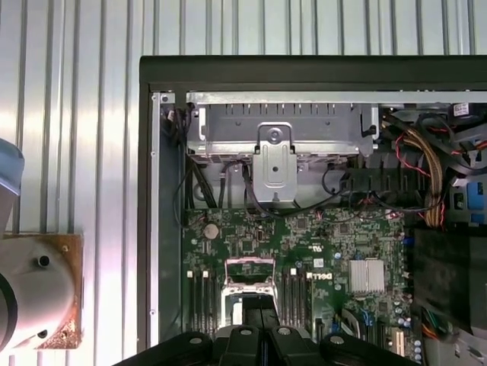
Rotating the image by a half turn, which half holds the motherboard at (329, 266), left or right?
[A] right
[B] left
Answer:
[B]
With pixel x increasing to the right, is the image centre's x minus the motherboard at (329, 266)'s x-coordinate positive or negative?
[A] positive
[B] negative
Answer:
[B]
